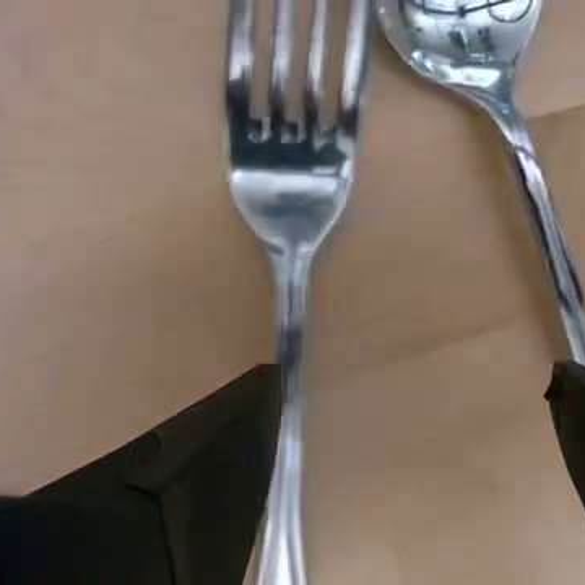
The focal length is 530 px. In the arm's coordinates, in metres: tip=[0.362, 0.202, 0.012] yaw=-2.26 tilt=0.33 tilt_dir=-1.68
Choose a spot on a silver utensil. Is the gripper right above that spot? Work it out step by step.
Silver utensil: pixel (459, 39)
Spot straight below the gripper: (386, 366)
Offset right in the picture ≈ 0.013 m
Offset up in the picture ≈ 0.071 m
Picture right, in the arm's axes = (cos(yaw), sin(yaw)) = (cos(-2.26), sin(-2.26)) = (-0.636, -0.772)
Picture up, in the arm's axes = (-sin(yaw), cos(yaw)) = (0.772, -0.636)
Move = offset right * picture right + offset up * picture up = 0.013 * (-0.636, -0.772) + 0.071 * (0.772, -0.636) = (0.047, -0.055) m
Goal = tip + move = (0.362, 0.202) + (0.047, -0.055) = (0.409, 0.147) m
Distance to move = sqrt(0.047^2 + (-0.055)^2) = 0.072 m
Lined up (within 0.02 m)? 0.072 >= 0.02, so no
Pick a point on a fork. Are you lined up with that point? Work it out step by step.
Fork: pixel (291, 155)
Spot straight below the gripper: (386, 366)
Offset right in the picture ≈ -0.021 m
Offset up in the picture ≈ 0.047 m
Picture right, in the arm's axes = (cos(yaw), sin(yaw)) = (cos(-2.26), sin(-2.26)) = (-0.636, -0.772)
Picture up, in the arm's axes = (-sin(yaw), cos(yaw)) = (0.772, -0.636)
Move = offset right * picture right + offset up * picture up = -0.021 * (-0.636, -0.772) + 0.047 * (0.772, -0.636) = (0.050, -0.014) m
Goal = tip + move = (0.362, 0.202) + (0.050, -0.014) = (0.412, 0.188) m
Distance to move = sqrt(0.050^2 + (-0.014)^2) = 0.052 m
Lined up (within 0.02 m)? 0.052 >= 0.02, so no
